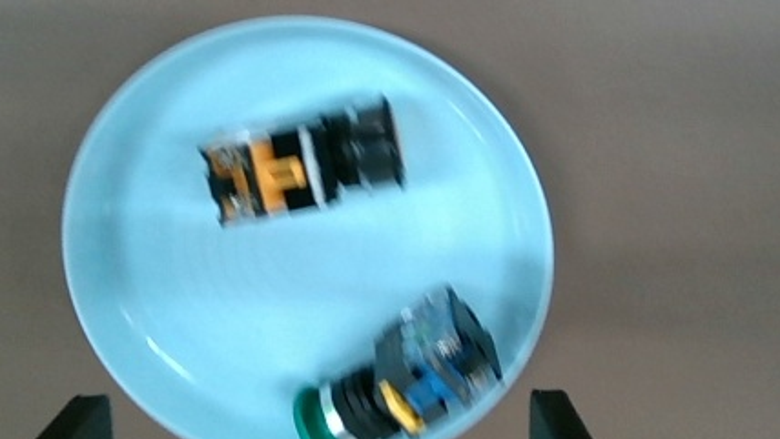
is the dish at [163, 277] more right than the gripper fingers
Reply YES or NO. NO
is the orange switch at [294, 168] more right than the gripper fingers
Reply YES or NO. NO
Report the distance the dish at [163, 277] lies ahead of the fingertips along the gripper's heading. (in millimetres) 126 mm
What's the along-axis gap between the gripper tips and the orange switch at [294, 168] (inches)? 3.1 in
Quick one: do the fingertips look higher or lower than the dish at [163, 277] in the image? lower
